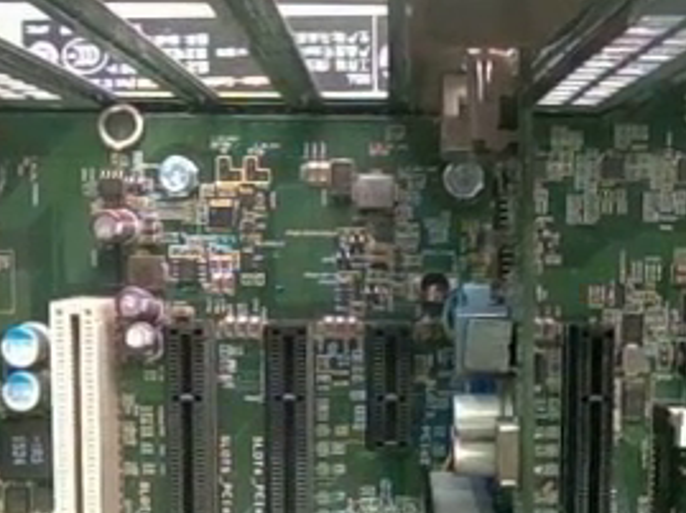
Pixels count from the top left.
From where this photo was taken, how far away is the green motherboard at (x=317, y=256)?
Approx. 0.208 metres.

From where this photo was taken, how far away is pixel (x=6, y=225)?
Approx. 0.210 metres.

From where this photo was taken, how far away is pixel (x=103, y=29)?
Approx. 0.133 metres.

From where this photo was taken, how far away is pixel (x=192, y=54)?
Approx. 0.153 metres.

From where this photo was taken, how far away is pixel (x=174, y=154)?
Approx. 0.209 metres.

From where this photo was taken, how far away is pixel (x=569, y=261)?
Approx. 0.206 metres.

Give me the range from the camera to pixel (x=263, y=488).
Approx. 0.209 metres.

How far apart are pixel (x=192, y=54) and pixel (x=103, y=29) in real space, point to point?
Approx. 0.021 metres.

